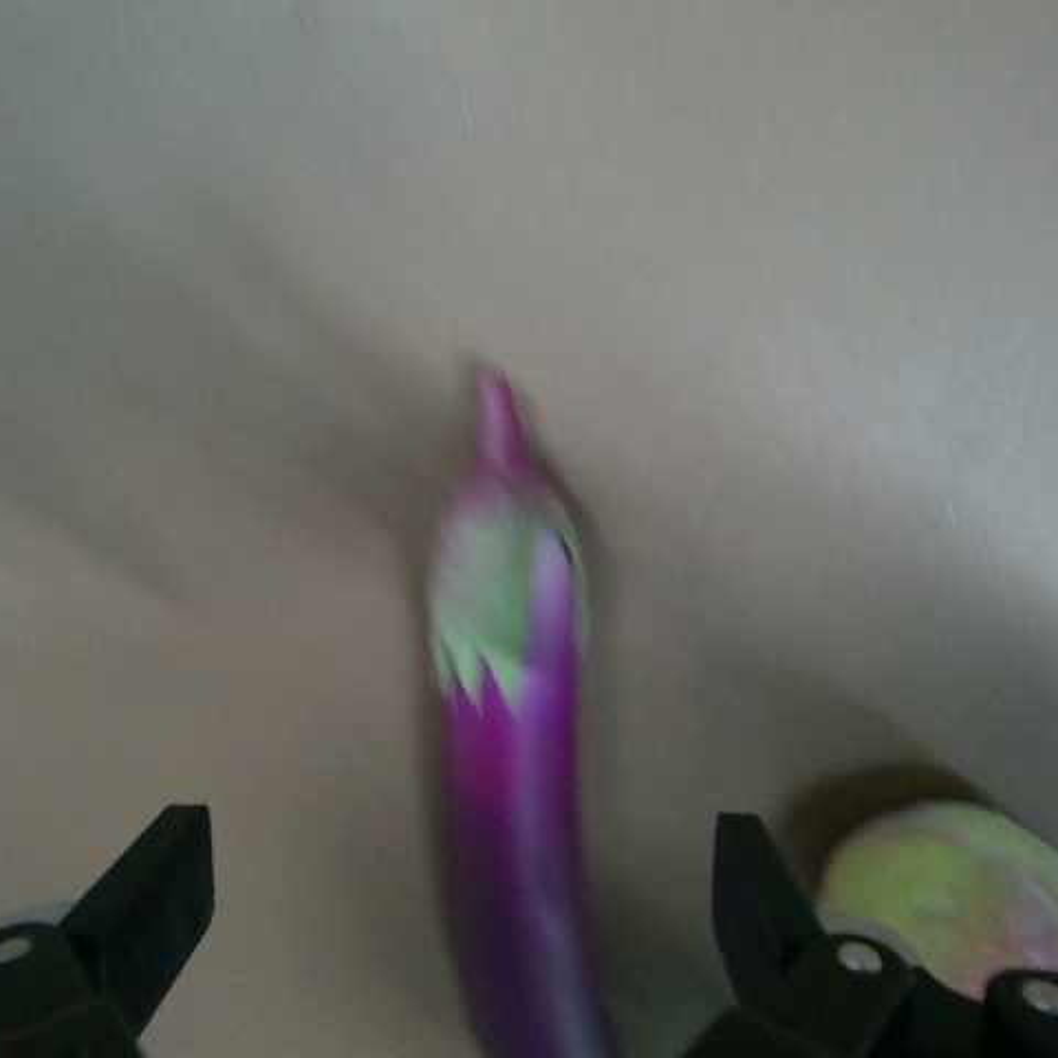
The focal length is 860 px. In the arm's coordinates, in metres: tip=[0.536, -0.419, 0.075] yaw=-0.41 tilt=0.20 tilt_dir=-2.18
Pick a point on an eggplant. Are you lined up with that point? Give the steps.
Eggplant: pixel (519, 752)
Going straight down, the gripper lands at: (483, 738)
Offset right in the image ≈ 0.010 m
Offset up in the image ≈ -0.005 m
Image right, in the arm's axes = (cos(yaw), sin(yaw)) = (cos(-0.41), sin(-0.41)) = (0.917, -0.399)
Image up, in the arm's axes = (-sin(yaw), cos(yaw)) = (0.399, 0.917)
Move = offset right × image right + offset up × image up = 0.010 × (0.917, -0.399) + (-0.005) × (0.399, 0.917) = (0.007, -0.009) m
New position = tip + move = (0.536, -0.419) + (0.007, -0.009) = (0.543, -0.428) m
Length of the move = √(0.007² + (-0.009)²) = 0.011 m
Lined up (within 0.02 m)? 0.011 < 0.02, so yes
